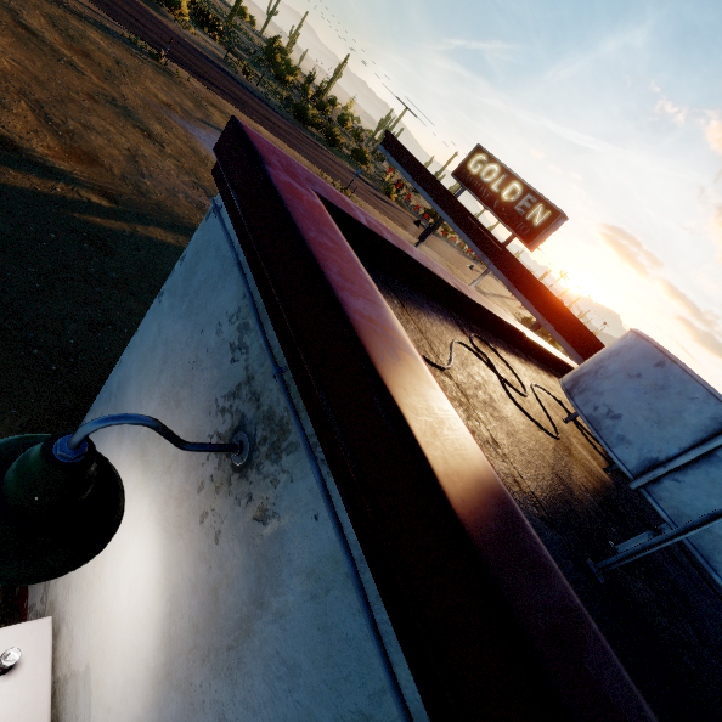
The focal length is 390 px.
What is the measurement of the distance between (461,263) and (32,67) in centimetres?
4094

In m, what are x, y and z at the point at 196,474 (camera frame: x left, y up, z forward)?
(0.66, -0.45, 1.53)

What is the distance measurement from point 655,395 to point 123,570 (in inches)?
94.9

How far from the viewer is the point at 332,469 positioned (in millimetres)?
990

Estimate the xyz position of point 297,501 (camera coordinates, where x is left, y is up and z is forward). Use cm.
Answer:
(19, -41, 113)

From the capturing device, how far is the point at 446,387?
1.72 m

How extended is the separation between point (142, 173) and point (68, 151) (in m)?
1.75

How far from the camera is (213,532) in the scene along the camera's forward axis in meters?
1.38

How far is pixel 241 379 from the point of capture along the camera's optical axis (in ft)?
4.72

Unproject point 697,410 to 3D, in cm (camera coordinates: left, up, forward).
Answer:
(-116, -17, 138)

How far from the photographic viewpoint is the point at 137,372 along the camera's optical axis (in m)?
2.13

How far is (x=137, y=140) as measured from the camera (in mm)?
11233

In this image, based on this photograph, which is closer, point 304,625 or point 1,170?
point 304,625

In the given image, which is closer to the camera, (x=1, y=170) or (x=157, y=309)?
(x=157, y=309)

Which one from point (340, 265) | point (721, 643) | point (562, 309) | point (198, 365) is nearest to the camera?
point (340, 265)

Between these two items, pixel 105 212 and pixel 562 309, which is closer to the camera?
pixel 105 212

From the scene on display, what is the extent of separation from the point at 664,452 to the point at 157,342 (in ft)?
7.47

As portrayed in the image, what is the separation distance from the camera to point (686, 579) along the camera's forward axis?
234 cm

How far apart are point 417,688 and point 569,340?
1180cm

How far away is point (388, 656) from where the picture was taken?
0.85 m

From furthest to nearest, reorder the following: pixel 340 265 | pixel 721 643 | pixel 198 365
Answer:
pixel 721 643
pixel 198 365
pixel 340 265

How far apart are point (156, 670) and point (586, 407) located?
6.60 ft

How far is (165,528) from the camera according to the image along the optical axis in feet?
5.28
